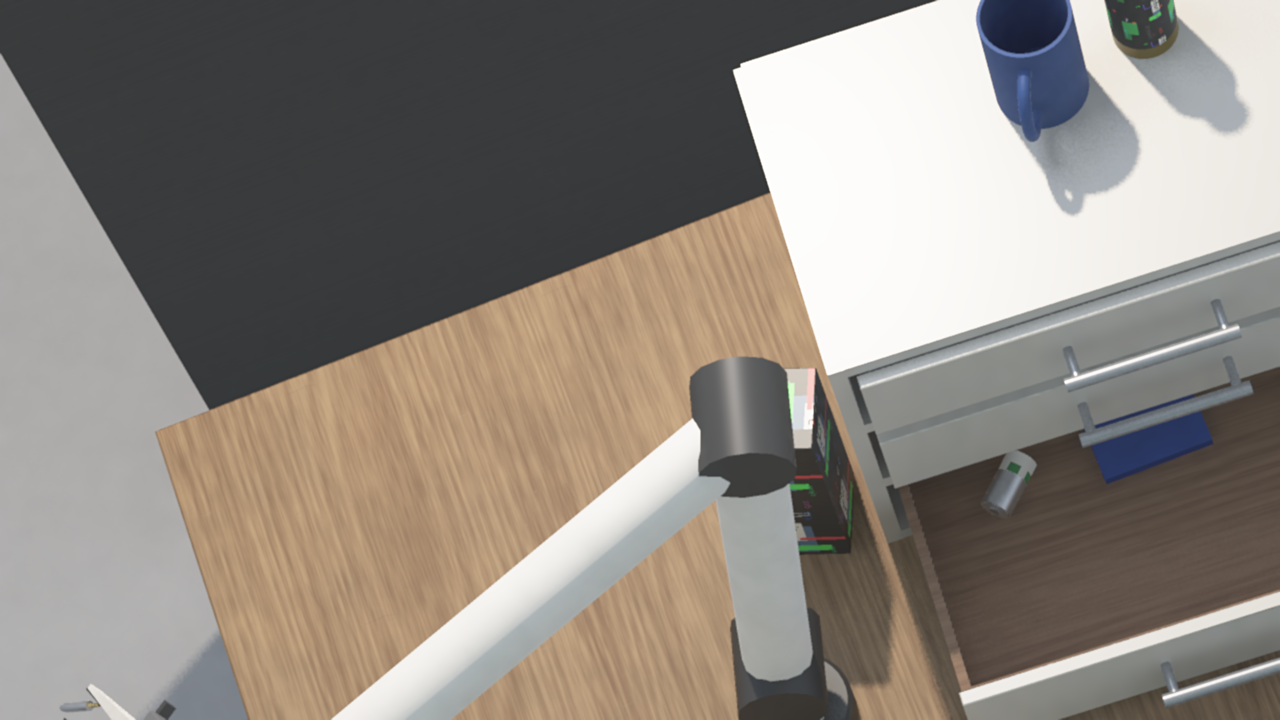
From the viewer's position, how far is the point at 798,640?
13.801ft

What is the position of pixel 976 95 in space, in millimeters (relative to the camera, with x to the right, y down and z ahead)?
(261, -205, 4262)

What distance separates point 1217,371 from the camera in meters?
4.31

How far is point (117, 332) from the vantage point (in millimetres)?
5738

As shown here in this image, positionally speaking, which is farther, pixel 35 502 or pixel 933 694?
pixel 35 502

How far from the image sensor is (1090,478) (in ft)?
14.50

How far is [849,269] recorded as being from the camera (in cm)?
421.4

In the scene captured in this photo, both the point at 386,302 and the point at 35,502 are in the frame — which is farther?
the point at 35,502

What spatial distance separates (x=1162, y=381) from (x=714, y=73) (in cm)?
86.9

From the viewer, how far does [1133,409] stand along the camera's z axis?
432.6cm

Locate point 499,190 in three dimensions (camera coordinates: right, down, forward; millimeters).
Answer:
(-130, -157, 5099)

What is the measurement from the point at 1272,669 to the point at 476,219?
1137mm

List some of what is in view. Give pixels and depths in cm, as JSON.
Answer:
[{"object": "mug", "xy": [1033, 61], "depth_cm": 414.6}]

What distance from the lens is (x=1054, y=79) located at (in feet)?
13.71

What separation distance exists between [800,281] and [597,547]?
39.4 cm

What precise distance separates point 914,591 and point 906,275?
0.33 m

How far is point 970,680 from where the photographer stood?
4.36 metres

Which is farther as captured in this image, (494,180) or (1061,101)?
(494,180)
